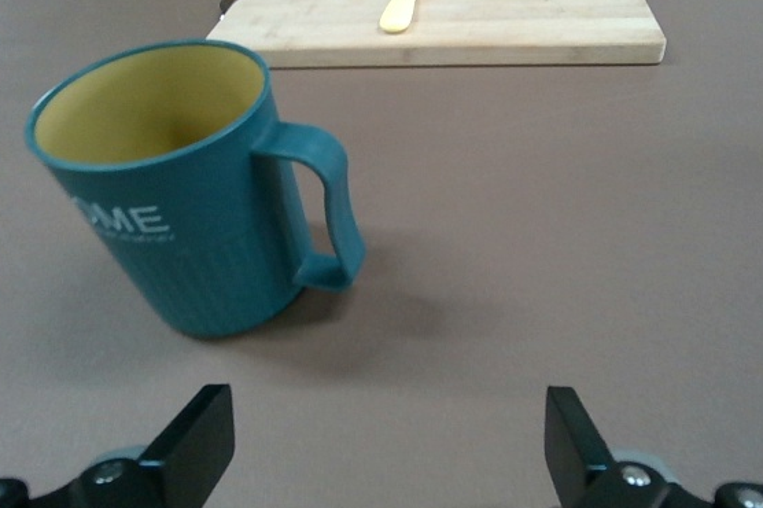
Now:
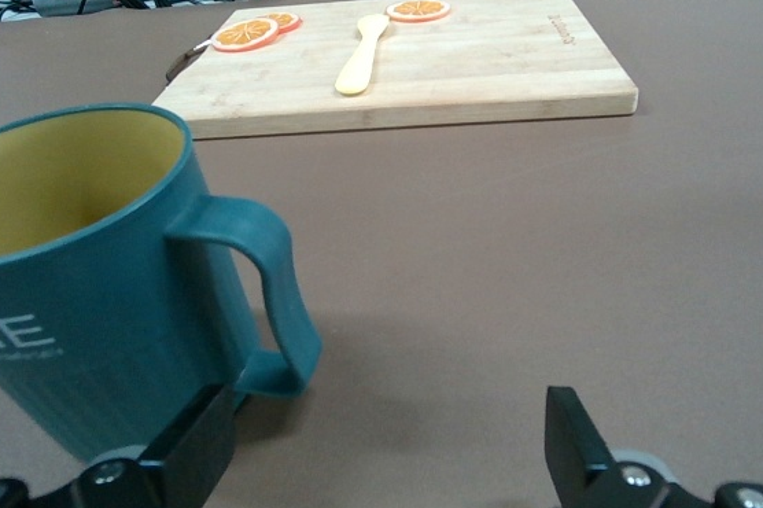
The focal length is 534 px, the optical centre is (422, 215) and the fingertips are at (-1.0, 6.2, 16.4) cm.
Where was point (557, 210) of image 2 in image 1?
[577, 151]
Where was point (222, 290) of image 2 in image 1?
[289, 200]
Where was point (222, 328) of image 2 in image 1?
[287, 231]
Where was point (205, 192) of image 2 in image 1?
[277, 119]
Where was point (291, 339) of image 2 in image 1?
[343, 243]
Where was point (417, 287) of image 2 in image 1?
[446, 209]
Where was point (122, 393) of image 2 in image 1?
[213, 274]
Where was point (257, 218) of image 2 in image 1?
[322, 143]
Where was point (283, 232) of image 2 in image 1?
[342, 155]
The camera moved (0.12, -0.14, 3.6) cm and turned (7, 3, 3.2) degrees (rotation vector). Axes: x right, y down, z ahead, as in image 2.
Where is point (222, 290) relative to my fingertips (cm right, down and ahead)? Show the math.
In image 1: (289, 200)
Lens distortion: small
With the camera's turn undone = (289, 200) rotated by (-7, -3, -3.2) degrees = (259, 274)
Disparity in x = 259 − 222 = 37 px
Pixels from centre = 259 − 422 = -163 px
Depth = (focal length × move right − pixels from centre × move ahead) ÷ disparity = (534 × 0.12 − (-163) × 3.6) ÷ 37 = (64.08 − (-586.8)) ÷ 37 = 650.88 ÷ 37 = 17.6 cm
Right of the camera = (x − centre x) × depth ÷ focal length = (222 − 422) × 17.6 ÷ 534 = -6.6 cm
Down from the camera = (y − centre y) × depth ÷ focal length = (290 − 215) × 17.6 ÷ 534 = 2.5 cm
Offset = (right, down, depth) − fingertips = (-6.6, 2.5, 17.6) − (-1.0, 6.2, 16.4) = (-5.6, -3.7, 1.2) cm
Between the fingers? no
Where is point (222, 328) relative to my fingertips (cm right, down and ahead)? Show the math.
In image 1: (287, 231)
Lens distortion: small
With the camera's turn undone = (287, 231) rotated by (-7, -3, -3.2) degrees = (258, 306)
Disparity in x = 258 − 222 = 36 px
Pixels from centre = 258 − 422 = -164 px
Depth = (focal length × move right − pixels from centre × move ahead) ÷ disparity = (534 × 0.12 − (-164) × 3.6) ÷ 36 = (64.08 − (-590.4)) ÷ 36 = 654.48 ÷ 36 = 18.2 cm
Right of the camera = (x − centre x) × depth ÷ focal length = (222 − 422) × 18.2 ÷ 534 = -6.8 cm
Down from the camera = (y − centre y) × depth ÷ focal length = (328 − 215) × 18.2 ÷ 534 = 3.9 cm
Offset = (right, down, depth) − fingertips = (-6.8, 3.9, 18.2) − (-1.0, 6.2, 16.4) = (-5.8, -2.3, 1.8) cm
Between the fingers? no
